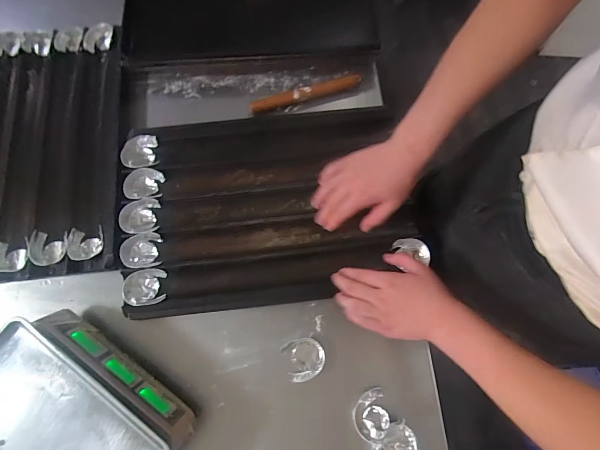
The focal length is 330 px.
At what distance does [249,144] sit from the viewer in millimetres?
719

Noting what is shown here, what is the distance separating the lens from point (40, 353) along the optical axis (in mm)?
521

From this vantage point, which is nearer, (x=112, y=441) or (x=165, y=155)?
(x=112, y=441)

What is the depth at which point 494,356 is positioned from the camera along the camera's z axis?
0.378 m

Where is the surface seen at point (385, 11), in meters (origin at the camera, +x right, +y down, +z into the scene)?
(0.557, -1.380, 2.137)

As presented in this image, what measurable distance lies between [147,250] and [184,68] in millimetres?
445

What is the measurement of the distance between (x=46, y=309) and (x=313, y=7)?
1866 millimetres

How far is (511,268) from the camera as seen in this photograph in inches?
17.75

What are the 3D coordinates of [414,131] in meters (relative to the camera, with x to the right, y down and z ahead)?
(0.164, -0.135, 0.473)

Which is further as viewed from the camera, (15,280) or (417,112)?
(15,280)

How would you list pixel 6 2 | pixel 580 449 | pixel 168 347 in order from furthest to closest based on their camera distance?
pixel 6 2 → pixel 168 347 → pixel 580 449

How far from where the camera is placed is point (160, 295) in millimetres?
640

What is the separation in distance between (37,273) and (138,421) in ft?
1.195

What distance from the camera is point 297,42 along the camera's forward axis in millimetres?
1995

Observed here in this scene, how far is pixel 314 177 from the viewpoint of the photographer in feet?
2.345

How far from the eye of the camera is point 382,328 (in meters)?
0.484

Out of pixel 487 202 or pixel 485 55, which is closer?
pixel 485 55

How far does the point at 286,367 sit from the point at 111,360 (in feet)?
1.015

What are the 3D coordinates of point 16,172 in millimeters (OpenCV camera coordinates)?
(-681, -127, 791)

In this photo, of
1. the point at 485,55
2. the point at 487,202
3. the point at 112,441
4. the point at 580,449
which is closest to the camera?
the point at 580,449

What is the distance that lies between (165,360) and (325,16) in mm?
2020

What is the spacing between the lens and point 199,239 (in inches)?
26.74

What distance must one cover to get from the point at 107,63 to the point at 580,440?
41.31 inches
